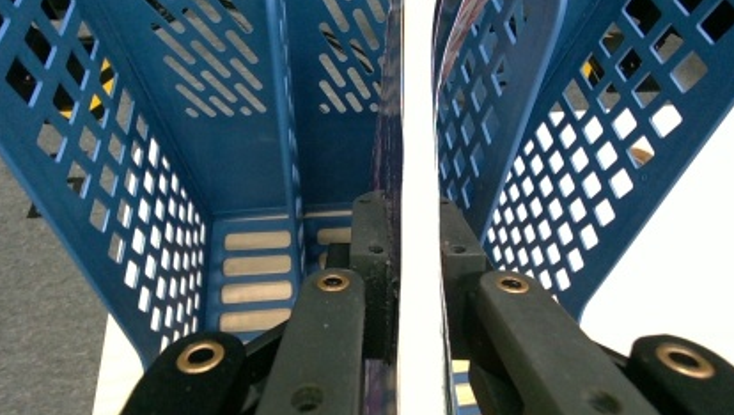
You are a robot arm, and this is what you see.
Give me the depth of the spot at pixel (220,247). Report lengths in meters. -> 0.342m
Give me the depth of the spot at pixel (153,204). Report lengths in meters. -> 0.218m
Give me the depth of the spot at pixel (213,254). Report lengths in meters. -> 0.336m
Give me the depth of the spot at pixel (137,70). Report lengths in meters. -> 0.204m
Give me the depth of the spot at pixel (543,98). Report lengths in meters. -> 0.252m
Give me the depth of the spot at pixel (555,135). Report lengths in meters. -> 0.246m
